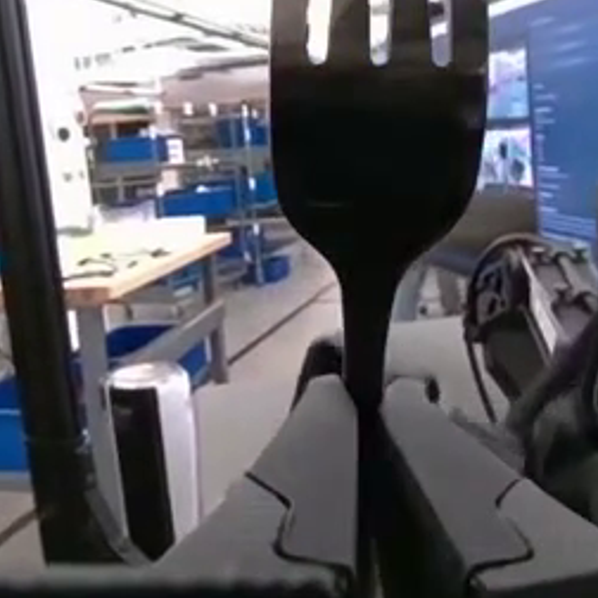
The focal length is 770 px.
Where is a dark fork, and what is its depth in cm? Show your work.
Position in the image: (376, 122)
Opposite edges: (271, 138), (482, 138)
Size in pixels = 482 - 271 = 211 px
Physical size ≈ 2.6 cm
Distance from the camera = focal length × physical size / size in pixels = 770 × 2.6 / 211 = 9.5 cm
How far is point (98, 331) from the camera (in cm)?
218.1
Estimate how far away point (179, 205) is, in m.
5.413
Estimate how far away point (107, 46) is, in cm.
505.2
